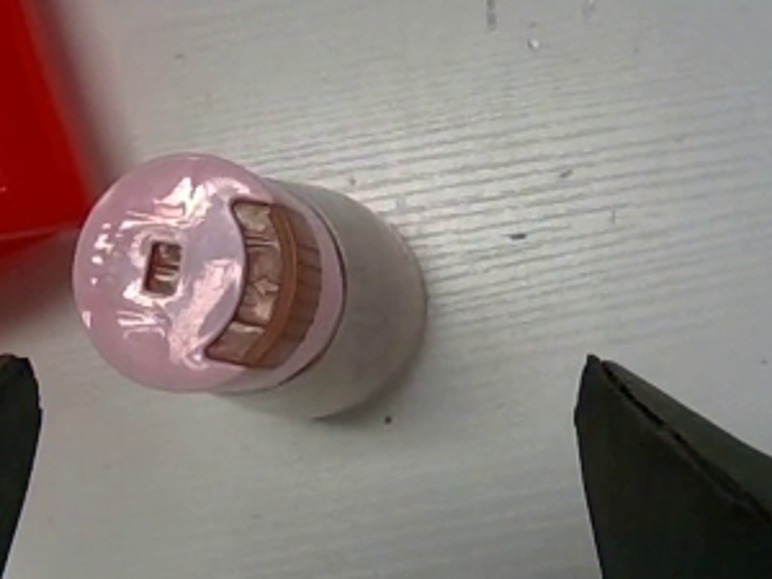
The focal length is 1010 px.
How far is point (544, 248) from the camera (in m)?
0.283
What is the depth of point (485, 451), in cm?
28.1
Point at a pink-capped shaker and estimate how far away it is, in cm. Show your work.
Location: (235, 281)
Endpoints: (229, 392), (271, 180)
Apparent size = √((271 − 229)² + (392 − 180)²) = 216 px
Actual size ≈ 4.1 cm
Depth = focal length × actual size / apparent size = 1010 × 4.1 / 216 = 19.2 cm
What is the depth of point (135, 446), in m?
0.304
